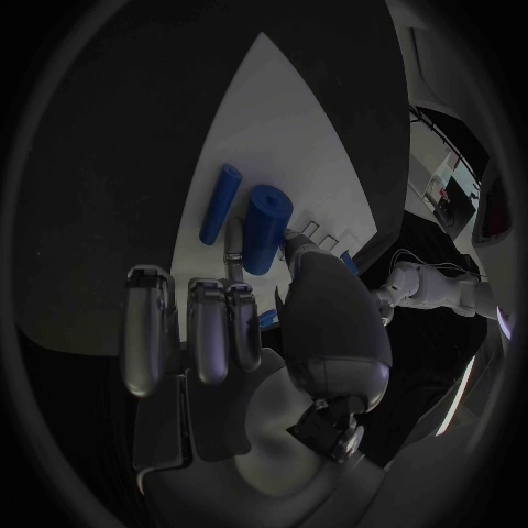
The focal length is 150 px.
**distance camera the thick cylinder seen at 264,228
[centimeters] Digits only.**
9.8

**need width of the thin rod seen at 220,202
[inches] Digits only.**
0.5

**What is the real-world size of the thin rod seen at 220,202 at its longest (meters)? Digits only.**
0.049

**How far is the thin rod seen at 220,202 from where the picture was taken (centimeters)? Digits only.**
8.9

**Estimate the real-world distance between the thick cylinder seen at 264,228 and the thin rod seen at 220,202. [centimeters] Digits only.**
3.2

